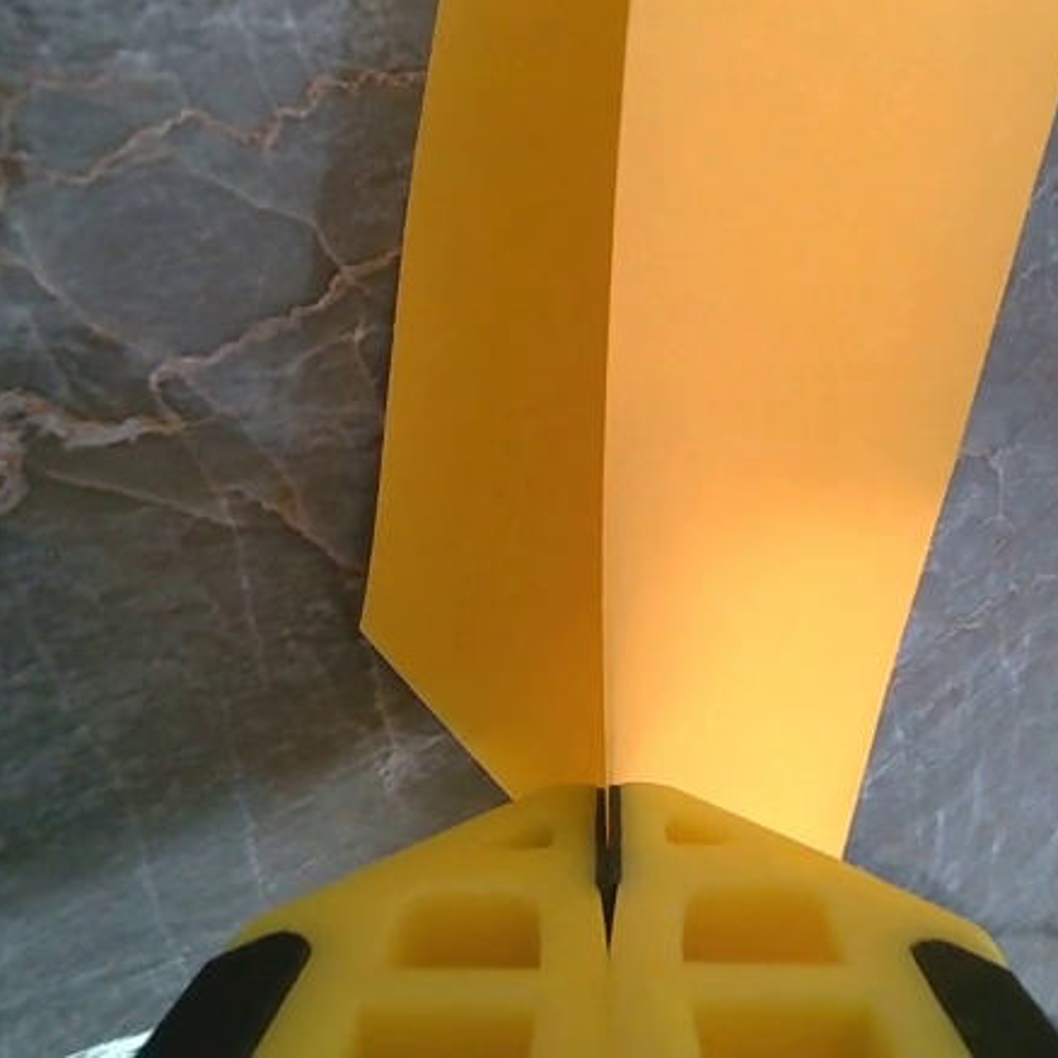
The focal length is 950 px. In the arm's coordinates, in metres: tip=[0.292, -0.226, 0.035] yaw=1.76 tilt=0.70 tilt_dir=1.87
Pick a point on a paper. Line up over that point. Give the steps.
Paper: at (776, 334)
Spot straight below the gripper: (472, 718)
Offset right in the image ≈ 0.043 m
Offset up in the image ≈ 0.041 m
Image right, in the arm's axes = (cos(yaw), sin(yaw)) = (cos(1.76), sin(1.76)) = (-0.188, 0.982)
Image up, in the arm's axes = (-sin(yaw), cos(yaw)) = (-0.982, -0.188)
Move = offset right × image right + offset up × image up = 0.043 × (-0.188, 0.982) + 0.041 × (-0.982, -0.188) = (-0.048, 0.035) m
Target = tip + move = (0.292, -0.226) + (-0.048, 0.035) = (0.244, -0.191) m
Distance to move = √((-0.048)² + 0.035²) = 0.059 m
Already lined up (within 0.02 m)? 0.059 ≥ 0.02, so no
